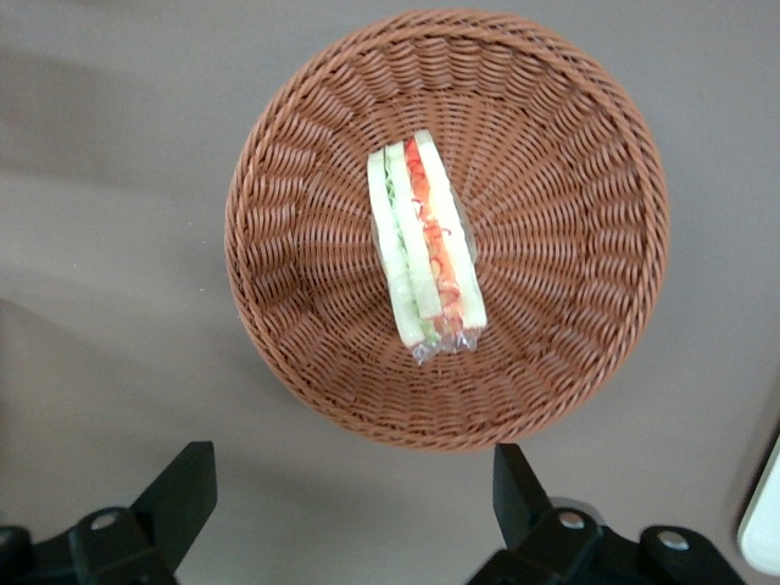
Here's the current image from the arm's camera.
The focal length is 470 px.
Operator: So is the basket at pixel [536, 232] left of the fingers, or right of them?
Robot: For the basket at pixel [536, 232], it's right.
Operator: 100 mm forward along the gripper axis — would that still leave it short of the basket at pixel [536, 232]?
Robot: Yes.
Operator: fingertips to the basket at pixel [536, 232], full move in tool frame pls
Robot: Shift 117 mm to the right, 70 mm up and 191 mm forward.
